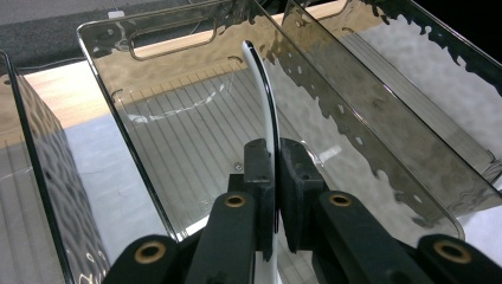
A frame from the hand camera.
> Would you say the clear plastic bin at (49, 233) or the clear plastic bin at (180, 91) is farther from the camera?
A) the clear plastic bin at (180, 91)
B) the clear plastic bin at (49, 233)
A
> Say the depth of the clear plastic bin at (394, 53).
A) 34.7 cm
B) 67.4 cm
A
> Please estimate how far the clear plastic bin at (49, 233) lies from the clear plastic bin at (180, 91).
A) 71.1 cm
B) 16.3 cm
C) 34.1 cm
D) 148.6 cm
B
